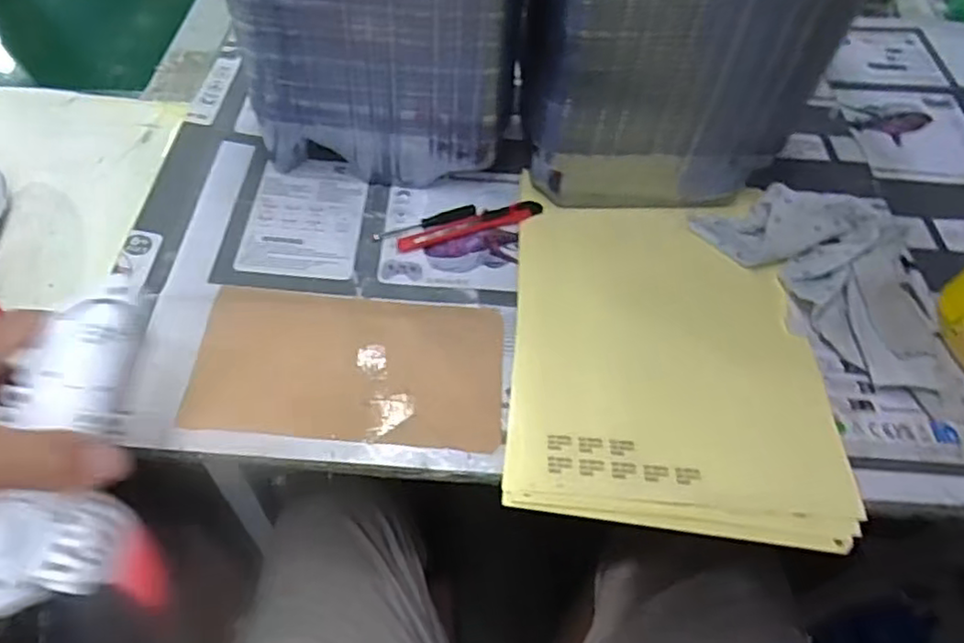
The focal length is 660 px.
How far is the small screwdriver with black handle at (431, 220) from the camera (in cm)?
53.5
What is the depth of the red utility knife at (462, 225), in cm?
53.2
